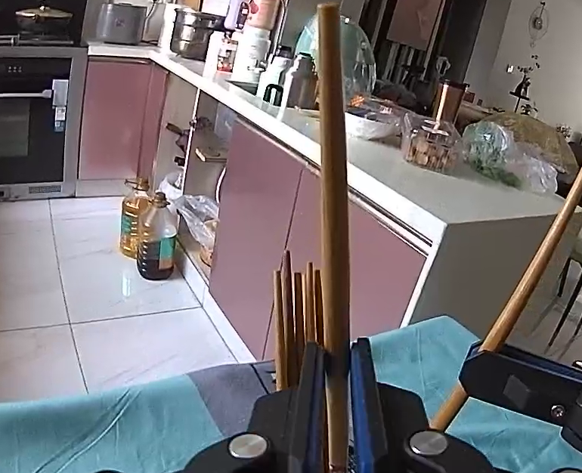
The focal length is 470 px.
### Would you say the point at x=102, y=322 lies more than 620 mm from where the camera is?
yes

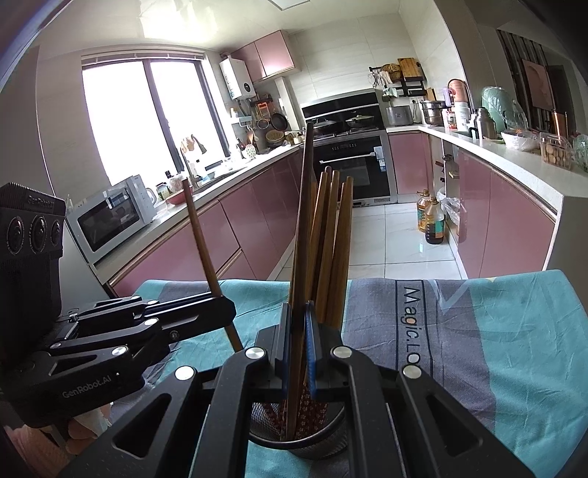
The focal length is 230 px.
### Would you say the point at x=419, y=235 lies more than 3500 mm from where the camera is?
no

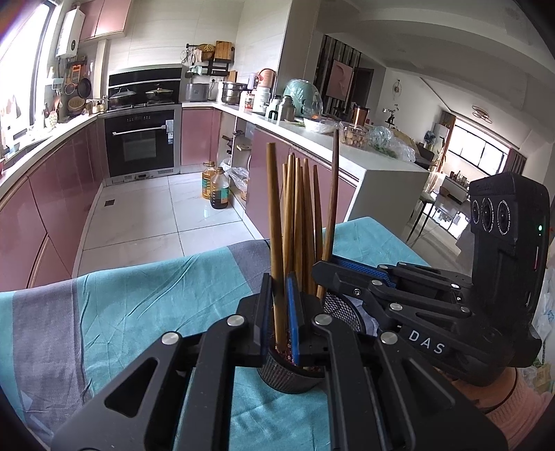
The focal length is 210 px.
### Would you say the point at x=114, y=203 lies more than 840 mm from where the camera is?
yes

